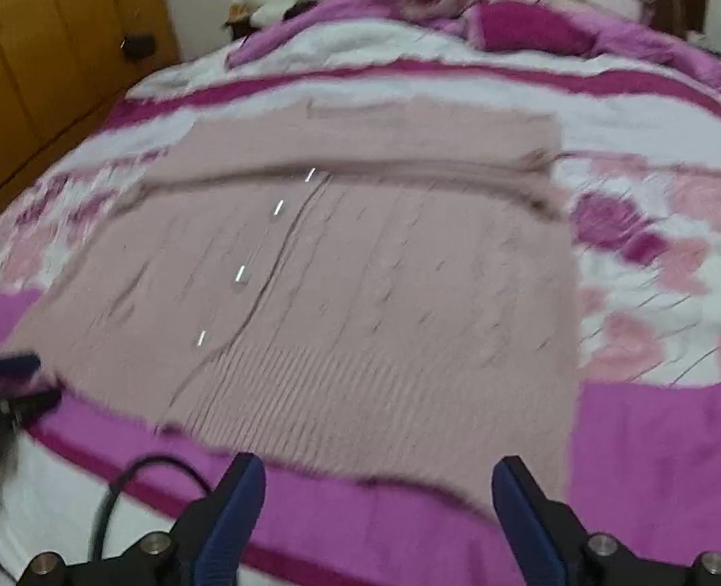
Question: Estimate the real-world distance between the spot at (119, 320) and the spot at (171, 226). Use centimeters. Number only.
Answer: 11.4

Question: From where the camera stands, is the spot at (171, 226) or the spot at (119, 320) closer?
Answer: spot at (119, 320)

Question: which one closer to camera, the spot at (565, 116) or the spot at (105, 527)?
Answer: spot at (105, 527)

Question: Quick one: depth of the spot at (330, 455)? Use centimeters. Number only.
Answer: 17.7

Question: Camera distance of the spot at (432, 445)? Use centimeters. Number only.
Answer: 17.5

